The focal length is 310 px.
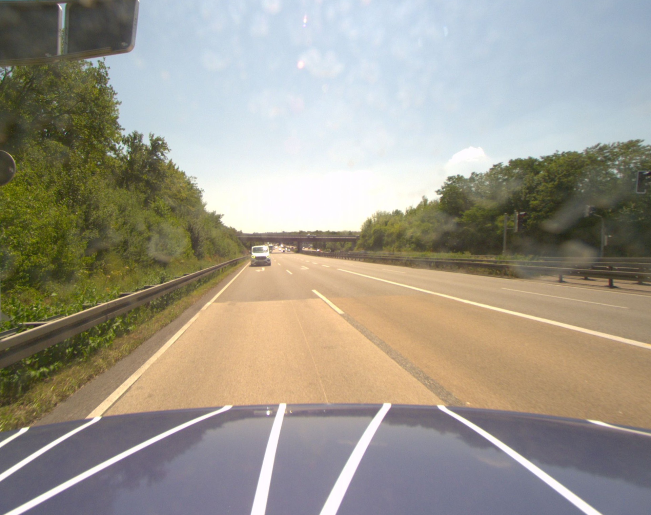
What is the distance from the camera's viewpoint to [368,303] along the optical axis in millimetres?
9386

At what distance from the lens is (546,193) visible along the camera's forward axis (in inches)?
1844

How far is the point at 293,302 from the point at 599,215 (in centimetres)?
4942

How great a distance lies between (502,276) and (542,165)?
1835 inches

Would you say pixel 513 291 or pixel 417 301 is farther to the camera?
pixel 513 291

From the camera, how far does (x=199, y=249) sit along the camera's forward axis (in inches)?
1119

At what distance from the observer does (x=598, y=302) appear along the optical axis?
1082 cm

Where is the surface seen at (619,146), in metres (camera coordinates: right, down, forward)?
(36.77, -14.20, 44.90)

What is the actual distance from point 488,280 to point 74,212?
64.8ft

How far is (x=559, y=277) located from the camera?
614 inches

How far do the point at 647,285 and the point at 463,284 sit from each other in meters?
5.61

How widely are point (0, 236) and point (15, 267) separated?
82cm

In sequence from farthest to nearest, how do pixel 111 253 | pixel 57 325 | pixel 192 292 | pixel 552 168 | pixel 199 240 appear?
pixel 552 168
pixel 199 240
pixel 111 253
pixel 192 292
pixel 57 325

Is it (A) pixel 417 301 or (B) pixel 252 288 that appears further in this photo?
(B) pixel 252 288

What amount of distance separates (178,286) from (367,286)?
24.8ft

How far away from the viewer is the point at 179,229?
26.3 meters

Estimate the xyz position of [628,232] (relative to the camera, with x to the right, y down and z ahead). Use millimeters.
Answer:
(35654, -3062, 42678)

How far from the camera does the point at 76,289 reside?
8.84 m

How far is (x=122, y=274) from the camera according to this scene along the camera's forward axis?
11995 millimetres

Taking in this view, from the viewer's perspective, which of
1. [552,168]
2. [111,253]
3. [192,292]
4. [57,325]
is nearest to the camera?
[57,325]

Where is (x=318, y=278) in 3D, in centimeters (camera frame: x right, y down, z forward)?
(-57, 117, 1729)

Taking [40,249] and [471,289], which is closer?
[40,249]

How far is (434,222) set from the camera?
2593 inches
